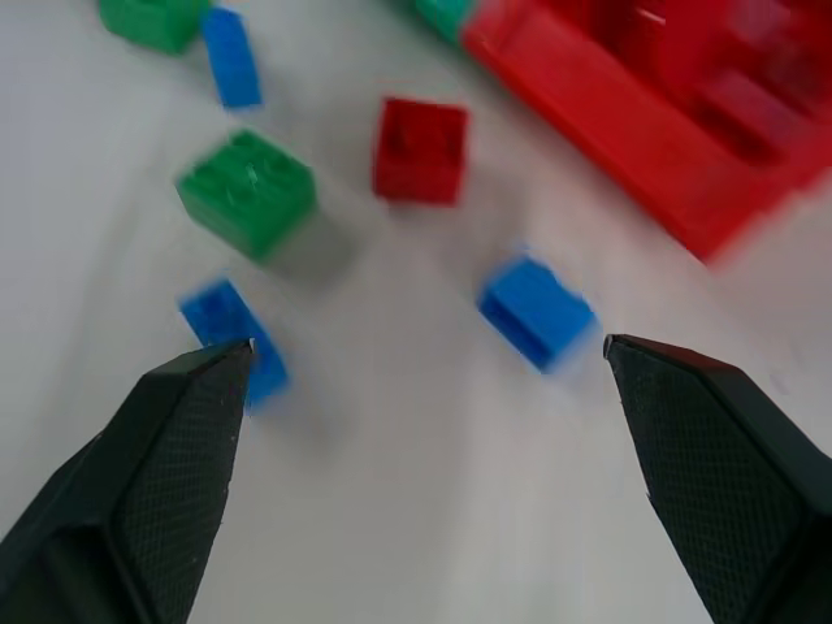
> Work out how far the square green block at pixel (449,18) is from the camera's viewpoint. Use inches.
7.6 inches.
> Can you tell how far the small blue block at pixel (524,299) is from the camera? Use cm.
16.5 centimetres.
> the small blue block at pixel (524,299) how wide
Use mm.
32 millimetres.
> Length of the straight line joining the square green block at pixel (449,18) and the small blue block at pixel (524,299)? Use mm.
113 millimetres.
